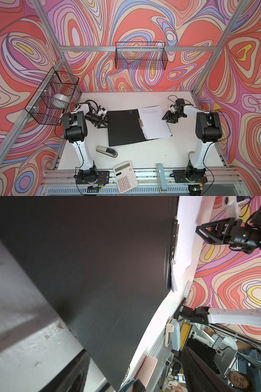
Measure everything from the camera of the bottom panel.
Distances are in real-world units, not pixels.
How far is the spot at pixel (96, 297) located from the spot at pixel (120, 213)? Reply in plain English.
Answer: 80 millimetres
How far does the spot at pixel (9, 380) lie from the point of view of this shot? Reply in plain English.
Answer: Roughly 89 millimetres from the viewpoint.
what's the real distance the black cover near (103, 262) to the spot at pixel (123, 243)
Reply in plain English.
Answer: My estimate is 32 millimetres.
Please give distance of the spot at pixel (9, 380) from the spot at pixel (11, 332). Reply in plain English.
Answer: It comes to 39 millimetres.
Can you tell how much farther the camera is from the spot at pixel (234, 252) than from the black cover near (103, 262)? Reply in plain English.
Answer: About 512 millimetres further away.
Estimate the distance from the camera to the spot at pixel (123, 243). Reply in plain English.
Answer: That's 118 millimetres.
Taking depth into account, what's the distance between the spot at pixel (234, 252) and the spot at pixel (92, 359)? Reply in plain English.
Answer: About 859 millimetres.
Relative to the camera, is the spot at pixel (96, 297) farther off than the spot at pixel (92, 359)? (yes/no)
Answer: No
